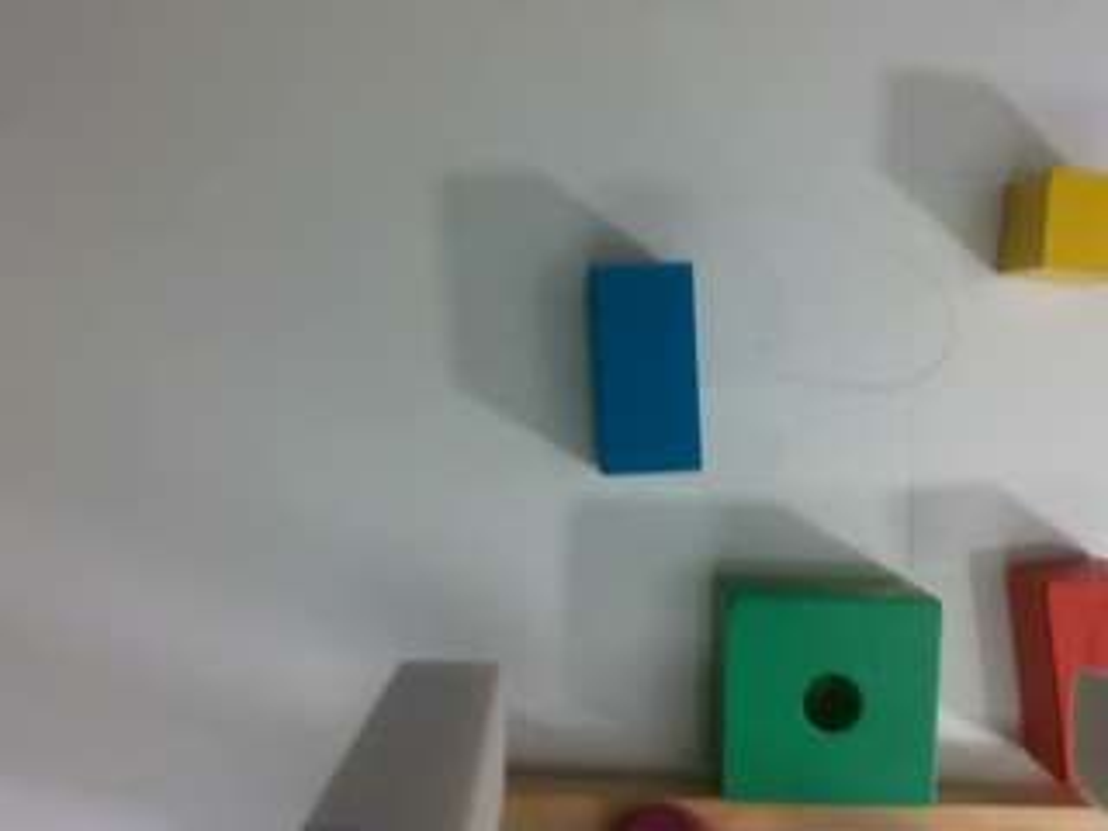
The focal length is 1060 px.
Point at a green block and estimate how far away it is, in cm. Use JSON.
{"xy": [825, 687], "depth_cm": 32.8}
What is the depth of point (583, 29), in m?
0.32
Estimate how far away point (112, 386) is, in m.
0.33
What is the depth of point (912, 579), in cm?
33.0
